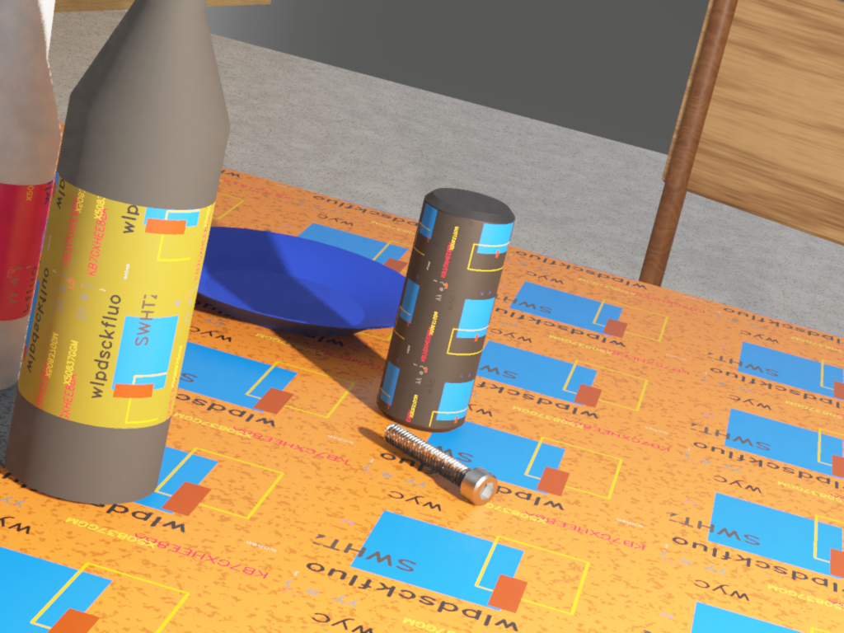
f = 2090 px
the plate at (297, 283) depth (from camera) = 140.1 cm
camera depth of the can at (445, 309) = 117.4 cm
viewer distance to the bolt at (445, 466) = 112.5 cm
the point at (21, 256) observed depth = 108.5 cm
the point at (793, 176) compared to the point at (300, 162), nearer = the point at (793, 176)
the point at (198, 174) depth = 96.2 cm
